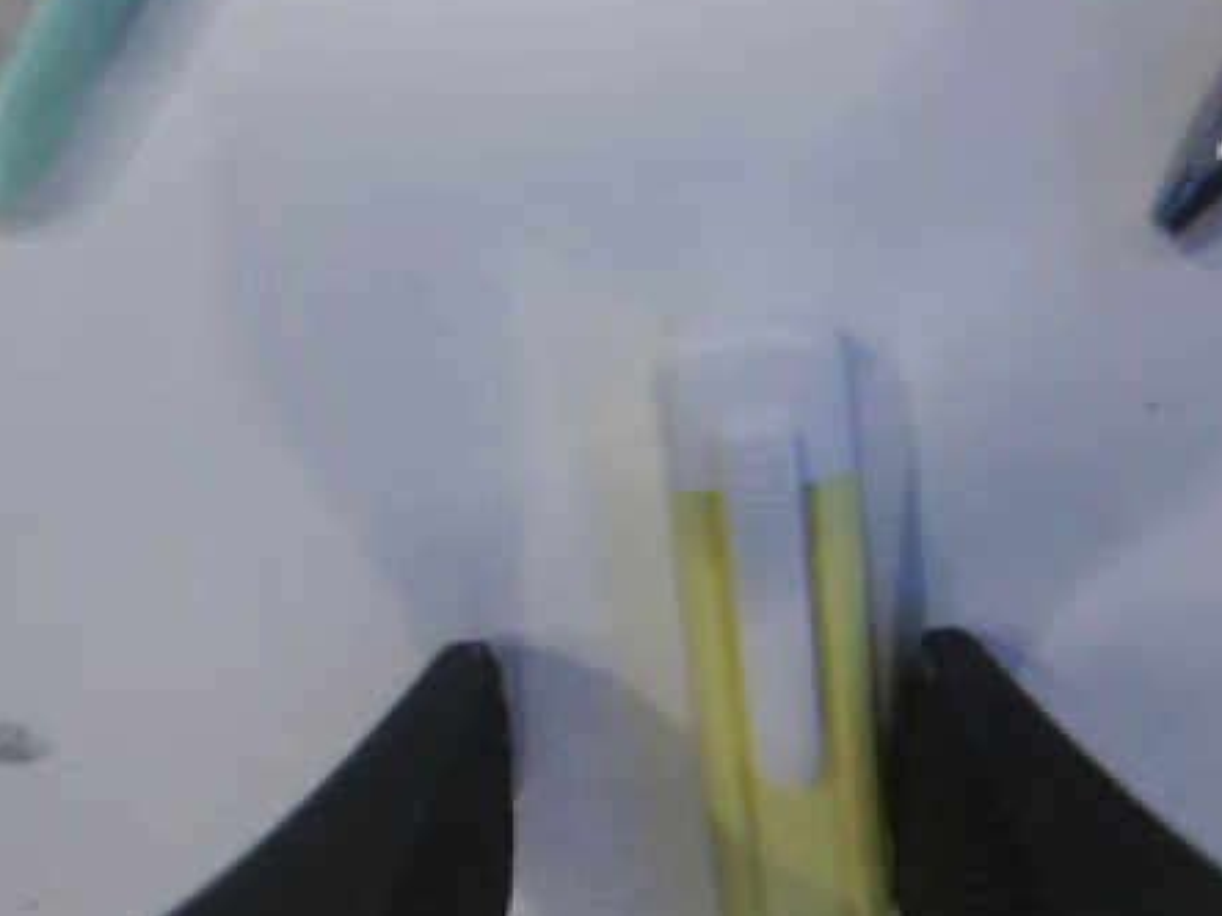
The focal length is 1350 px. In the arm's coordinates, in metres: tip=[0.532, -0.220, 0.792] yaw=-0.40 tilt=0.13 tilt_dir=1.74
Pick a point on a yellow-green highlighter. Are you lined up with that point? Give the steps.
Yellow-green highlighter: at (759, 404)
Going straight down, the gripper lands at: (692, 680)
Gap right in the image ≈ 0.006 m
Gap up in the image ≈ 0.027 m
Image right, in the arm's axes = (cos(yaw), sin(yaw)) = (cos(-0.40), sin(-0.40)) = (0.921, -0.389)
Image up, in the arm's axes = (-sin(yaw), cos(yaw)) = (0.389, 0.921)
Move = gap right · image right + gap up · image up = 0.006 · (0.921, -0.389) + 0.027 · (0.389, 0.921) = (0.016, 0.023) m
Goal = tip + move = (0.532, -0.220) + (0.016, 0.023) = (0.548, -0.197) m
Distance to move = √(0.016² + 0.023²) = 0.028 m
Lined up (within 0.02 m)? 0.028 ≥ 0.02, so no
